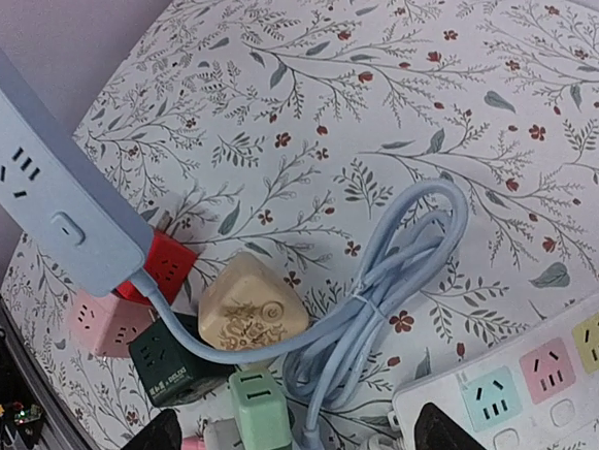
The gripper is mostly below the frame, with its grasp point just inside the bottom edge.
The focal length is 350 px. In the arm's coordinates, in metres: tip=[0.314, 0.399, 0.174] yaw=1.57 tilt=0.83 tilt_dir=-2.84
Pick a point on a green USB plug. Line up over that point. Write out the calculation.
Green USB plug: at (258, 399)
Going straight down, the gripper lands at: (366, 389)
Gap right in the image ≈ -0.045 m
Gap up in the image ≈ 0.002 m
Image right, in the arm's axes = (cos(yaw), sin(yaw)) = (cos(1.57), sin(1.57)) = (0.001, 1.000)
Image up, in the arm's axes = (-sin(yaw), cos(yaw)) = (-1.000, 0.001)
Move = gap right × image right + gap up × image up = -0.045 × (0.001, 1.000) + 0.002 × (-1.000, 0.001) = (-0.002, -0.045) m
Goal = tip + move = (0.314, 0.399) + (-0.002, -0.045) = (0.312, 0.354) m
Length of the move = √((-0.002)² + (-0.045)²) = 0.045 m
Lined up already (within 0.02 m)? 0.045 ≥ 0.02, so no
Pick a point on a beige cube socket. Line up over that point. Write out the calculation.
Beige cube socket: at (252, 310)
Going straight down, the gripper lands at: (366, 389)
Gap right in the image ≈ -0.059 m
Gap up in the image ≈ 0.055 m
Image right, in the arm's axes = (cos(yaw), sin(yaw)) = (cos(1.57), sin(1.57)) = (0.001, 1.000)
Image up, in the arm's axes = (-sin(yaw), cos(yaw)) = (-1.000, 0.001)
Move = gap right × image right + gap up × image up = -0.059 × (0.001, 1.000) + 0.055 × (-1.000, 0.001) = (-0.055, -0.059) m
Goal = tip + move = (0.314, 0.399) + (-0.055, -0.059) = (0.259, 0.340) m
Length of the move = √((-0.055)² + (-0.059)²) = 0.081 m
Lined up already (within 0.02 m)? 0.081 ≥ 0.02, so no
